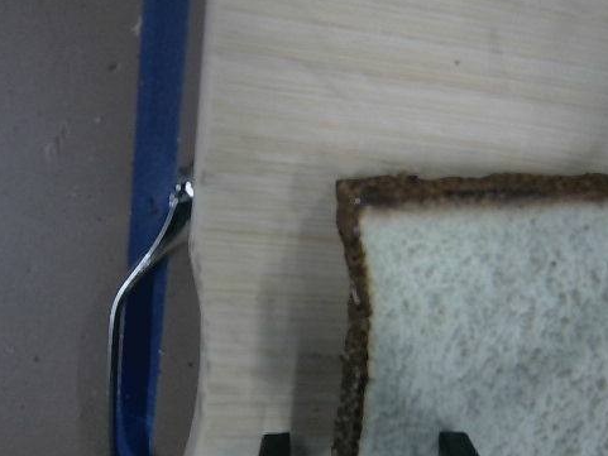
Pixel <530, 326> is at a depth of 5.6 in.
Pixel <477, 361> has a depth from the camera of 5.7 in.
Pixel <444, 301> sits 5.4 in from the camera.
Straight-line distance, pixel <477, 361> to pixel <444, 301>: 0.8 in.
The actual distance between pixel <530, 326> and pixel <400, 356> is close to 1.3 in.
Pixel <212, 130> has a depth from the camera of 5.1 in.
